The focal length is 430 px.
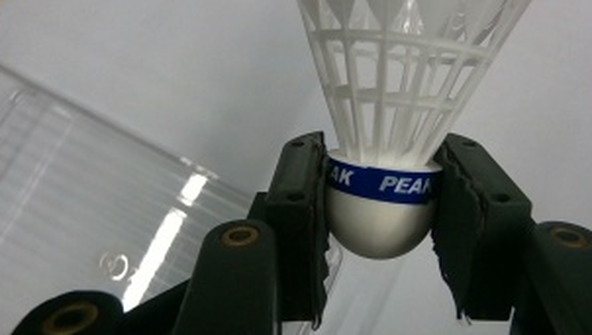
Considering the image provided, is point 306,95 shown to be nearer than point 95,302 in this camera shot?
No

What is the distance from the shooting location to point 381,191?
86 millimetres

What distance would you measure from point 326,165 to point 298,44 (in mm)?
222

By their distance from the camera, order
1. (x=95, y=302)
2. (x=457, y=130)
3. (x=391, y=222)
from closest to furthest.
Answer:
(x=95, y=302)
(x=391, y=222)
(x=457, y=130)

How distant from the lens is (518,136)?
0.272m

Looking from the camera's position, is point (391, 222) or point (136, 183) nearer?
point (391, 222)

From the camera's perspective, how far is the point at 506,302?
7.7cm

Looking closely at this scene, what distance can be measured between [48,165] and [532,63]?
1.106ft

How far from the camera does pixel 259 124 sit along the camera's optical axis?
11.45 inches

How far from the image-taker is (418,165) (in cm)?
8.8

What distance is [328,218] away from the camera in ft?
0.309

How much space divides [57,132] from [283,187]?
27.2 centimetres

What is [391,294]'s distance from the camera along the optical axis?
0.863ft

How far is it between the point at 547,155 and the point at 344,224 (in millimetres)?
237

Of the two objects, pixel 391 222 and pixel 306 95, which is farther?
pixel 306 95

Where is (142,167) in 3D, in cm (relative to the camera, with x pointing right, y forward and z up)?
(-10.1, 29.3, 0.0)

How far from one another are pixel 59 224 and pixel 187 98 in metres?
0.115

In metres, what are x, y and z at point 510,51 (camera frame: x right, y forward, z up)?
(0.151, 0.283, 0.081)

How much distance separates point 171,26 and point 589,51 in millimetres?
297

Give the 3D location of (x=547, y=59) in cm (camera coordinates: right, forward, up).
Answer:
(17.7, 27.9, 7.6)

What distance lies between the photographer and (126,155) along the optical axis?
11.65 inches

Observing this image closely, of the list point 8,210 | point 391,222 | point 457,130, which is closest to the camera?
point 391,222

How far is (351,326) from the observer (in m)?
0.262
